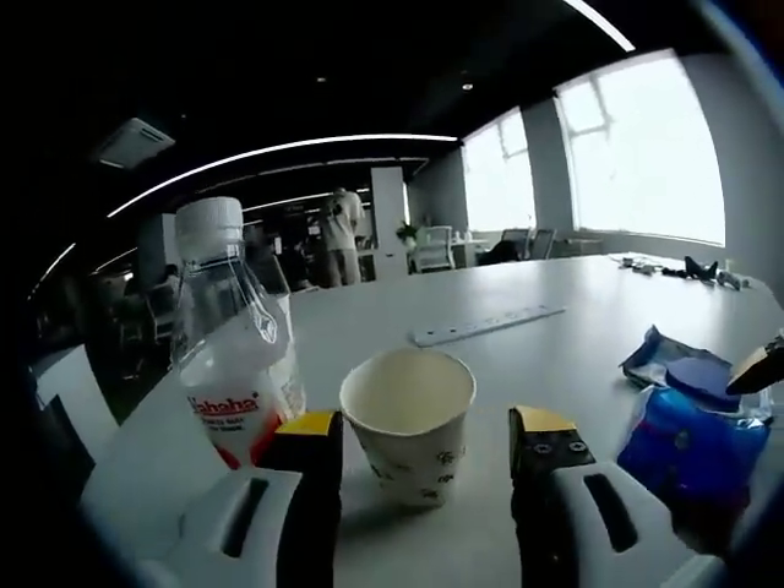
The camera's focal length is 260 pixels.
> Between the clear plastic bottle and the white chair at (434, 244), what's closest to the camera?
clear plastic bottle
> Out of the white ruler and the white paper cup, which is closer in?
white paper cup
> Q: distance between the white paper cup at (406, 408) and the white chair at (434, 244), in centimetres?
318.6
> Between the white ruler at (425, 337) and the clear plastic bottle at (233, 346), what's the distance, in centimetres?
31.9
